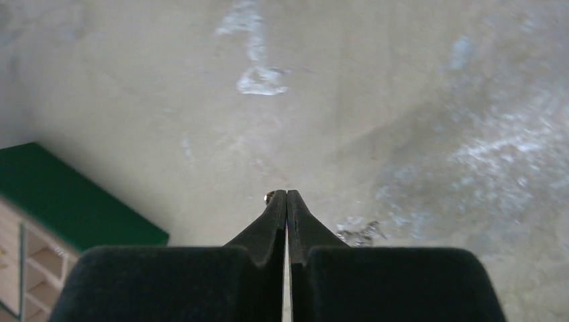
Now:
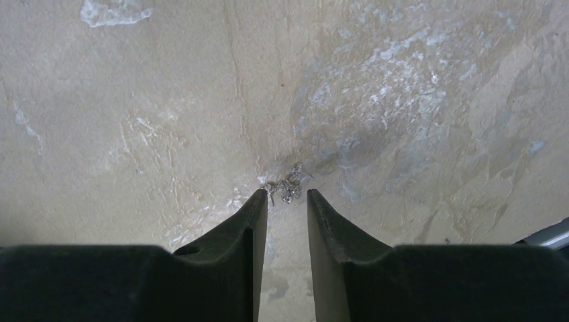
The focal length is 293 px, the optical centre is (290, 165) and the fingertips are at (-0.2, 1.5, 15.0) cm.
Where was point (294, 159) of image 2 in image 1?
[371, 218]
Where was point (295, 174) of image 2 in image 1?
[369, 231]
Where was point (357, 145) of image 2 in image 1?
[431, 221]
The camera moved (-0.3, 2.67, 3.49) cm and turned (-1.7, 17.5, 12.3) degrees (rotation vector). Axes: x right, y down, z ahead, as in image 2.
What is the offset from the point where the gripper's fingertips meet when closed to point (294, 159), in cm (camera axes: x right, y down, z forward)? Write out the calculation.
Same point in image 1: (371, 218)
Lens distortion: small
Corrected for the turn = (371, 218) rotated by (1.7, -17.5, -12.3) degrees = (288, 199)
Shift in y = 199 - 159 = 40 px
Pixels from centre = 199 - 165 = 34 px
Depth = (focal length * move down - pixels from centre * move ahead) / shift = (293 * 2.67 - 34 * 3.49) / 40 = (782.31 - 118.66) / 40 = 663.65 / 40 = 16.6 cm
Right of the camera = (x - centre x) * depth / focal length = (294 - 290) * 16.6 / 293 = 0.2 cm
Down from the camera = (y - centre y) * depth / focal length = (159 - 165) * 16.6 / 293 = -0.3 cm
From the fingertips = (right, down, depth) - fingertips = (0.2, -0.3, 16.6) - (-0.2, 1.5, 15.0) = (0.4, -1.8, 1.6) cm
If I closed now, would that point be between the fingertips? no
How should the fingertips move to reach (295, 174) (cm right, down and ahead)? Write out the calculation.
Same point in image 1: (369, 231)
Lens distortion: small
Corrected for the turn = (369, 231) rotated by (1.7, -17.5, -12.3) degrees = (289, 211)
Shift in y = 211 - 174 = 37 px
Pixels from centre = 211 - 165 = 46 px
Depth = (focal length * move down - pixels from centre * move ahead) / shift = (293 * 2.67 - 46 * 3.49) / 37 = (782.31 - 160.54) / 37 = 621.77 / 37 = 16.8 cm
Right of the camera = (x - centre x) * depth / focal length = (295 - 290) * 16.8 / 293 = 0.3 cm
Down from the camera = (y - centre y) * depth / focal length = (174 - 165) * 16.8 / 293 = 0.5 cm
From the fingertips = (right, down, depth) - fingertips = (0.3, 0.5, 16.8) - (-0.2, 1.5, 15.0) = (0.5, -1.0, 1.8) cm
If I closed now, would that point be between the fingertips? no
